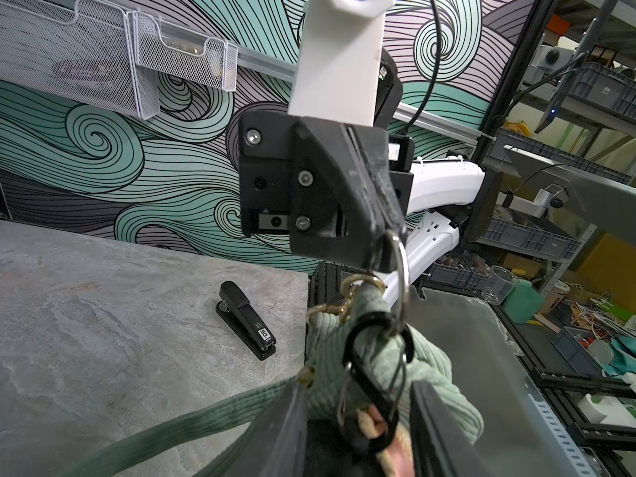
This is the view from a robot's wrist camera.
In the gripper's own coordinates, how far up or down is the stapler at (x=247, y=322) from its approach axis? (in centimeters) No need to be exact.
24 centimeters down
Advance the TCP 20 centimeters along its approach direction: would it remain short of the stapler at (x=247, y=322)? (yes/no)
Yes
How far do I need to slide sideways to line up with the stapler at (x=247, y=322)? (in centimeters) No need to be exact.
19 centimeters left
